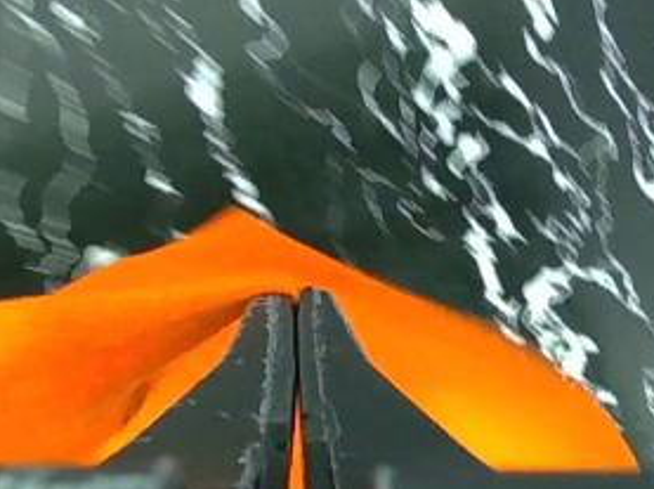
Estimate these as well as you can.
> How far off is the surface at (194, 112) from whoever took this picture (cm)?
46.2 cm
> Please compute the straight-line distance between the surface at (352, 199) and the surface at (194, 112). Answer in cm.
9.1 cm
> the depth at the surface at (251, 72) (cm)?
46.6 cm
